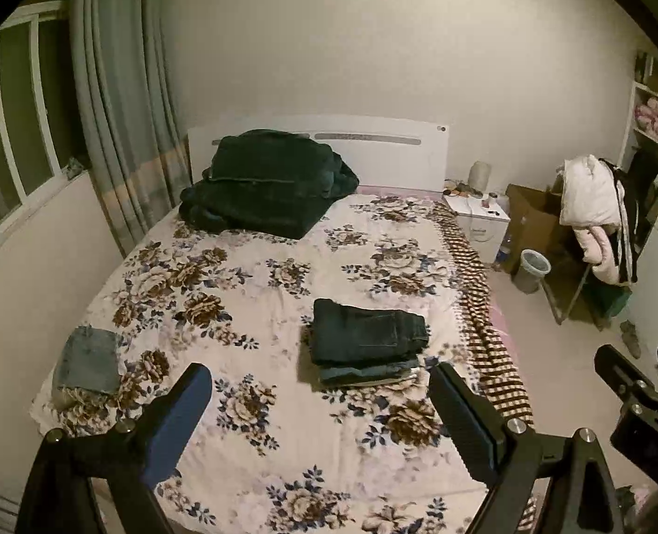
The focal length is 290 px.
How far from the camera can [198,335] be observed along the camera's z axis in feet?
2.753

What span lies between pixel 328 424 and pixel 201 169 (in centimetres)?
183.0

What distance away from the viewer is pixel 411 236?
130.3 cm

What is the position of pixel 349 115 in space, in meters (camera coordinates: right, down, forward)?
(0.132, -0.927, 1.584)

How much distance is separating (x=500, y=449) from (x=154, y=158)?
1929mm

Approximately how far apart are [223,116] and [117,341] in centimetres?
151.6

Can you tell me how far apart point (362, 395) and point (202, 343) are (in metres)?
0.513

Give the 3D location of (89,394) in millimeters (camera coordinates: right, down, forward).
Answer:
(-733, 380, 582)

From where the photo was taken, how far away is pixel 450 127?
5.230ft

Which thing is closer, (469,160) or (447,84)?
(447,84)

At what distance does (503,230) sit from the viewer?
162.4cm

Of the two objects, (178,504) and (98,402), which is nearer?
(178,504)

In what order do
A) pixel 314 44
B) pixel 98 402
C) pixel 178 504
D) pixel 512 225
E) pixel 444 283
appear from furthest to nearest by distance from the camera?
pixel 512 225 → pixel 314 44 → pixel 444 283 → pixel 98 402 → pixel 178 504

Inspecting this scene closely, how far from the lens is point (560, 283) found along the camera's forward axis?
1669mm

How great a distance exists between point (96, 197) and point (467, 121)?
2.234 m

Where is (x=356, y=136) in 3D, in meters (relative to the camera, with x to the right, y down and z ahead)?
(0.176, -0.811, 1.647)

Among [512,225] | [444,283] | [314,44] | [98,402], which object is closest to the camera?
[98,402]

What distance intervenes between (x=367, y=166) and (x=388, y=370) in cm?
138.3

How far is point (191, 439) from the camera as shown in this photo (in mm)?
578

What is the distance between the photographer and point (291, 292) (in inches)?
39.70

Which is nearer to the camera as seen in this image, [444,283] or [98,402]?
[98,402]

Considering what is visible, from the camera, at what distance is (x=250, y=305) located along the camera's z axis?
0.953 m

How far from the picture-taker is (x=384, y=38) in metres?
1.293
